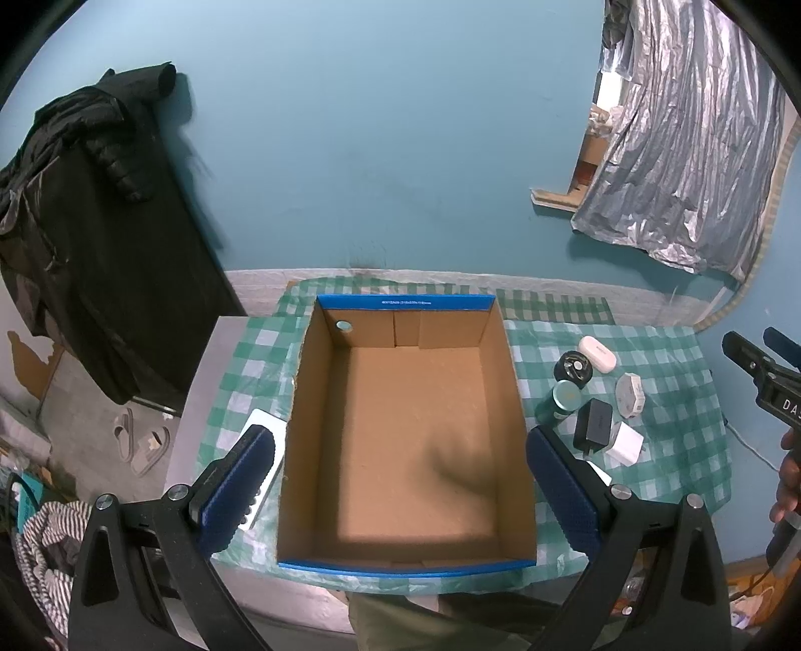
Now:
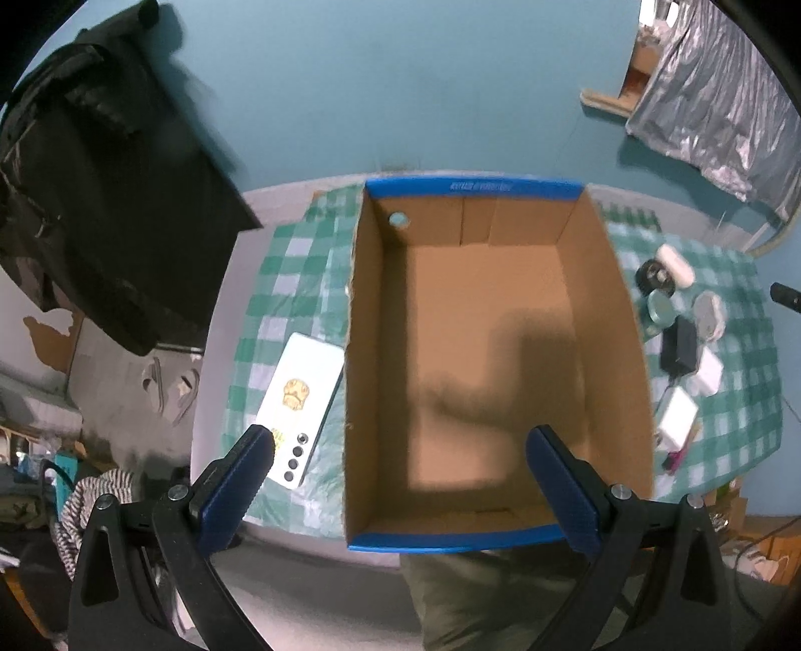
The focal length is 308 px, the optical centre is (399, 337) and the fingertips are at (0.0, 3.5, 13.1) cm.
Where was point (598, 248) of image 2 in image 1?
[503, 353]
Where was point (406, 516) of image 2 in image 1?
[335, 559]
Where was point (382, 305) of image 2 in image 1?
[327, 393]
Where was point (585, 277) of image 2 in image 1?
[495, 376]
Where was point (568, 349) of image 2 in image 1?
[482, 436]
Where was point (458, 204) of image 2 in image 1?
[390, 316]
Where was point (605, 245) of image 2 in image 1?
[507, 352]
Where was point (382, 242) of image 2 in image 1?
[331, 342]
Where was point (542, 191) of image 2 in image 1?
[459, 303]
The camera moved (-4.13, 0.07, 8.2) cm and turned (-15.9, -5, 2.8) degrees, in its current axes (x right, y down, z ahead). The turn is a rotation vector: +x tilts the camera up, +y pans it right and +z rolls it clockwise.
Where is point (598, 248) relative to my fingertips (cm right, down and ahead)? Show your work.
Same point in image 1: (503, 353)
Lens distortion: too large to triangulate
Estimated depth: about 23.4 cm
Right of the camera: about 18.6 cm
Down from the camera: about -8.3 cm
From the fingertips = (right, down, depth) - fingertips = (18.6, -8.3, 23.4) - (0.0, 3.5, 13.1) = (18.6, -11.8, 10.3) cm
Between the fingers? no
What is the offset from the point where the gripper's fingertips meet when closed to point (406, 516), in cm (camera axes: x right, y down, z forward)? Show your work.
Same point in image 1: (335, 559)
Lens distortion: too large to triangulate
Estimated depth: about 24.6 cm
Right of the camera: about 0.7 cm
Down from the camera: about 16.2 cm
From the fingertips = (right, down, depth) - fingertips = (0.7, 16.2, 24.6) - (0.0, 3.5, 13.1) = (0.7, 12.7, 11.5) cm
Between the fingers? no
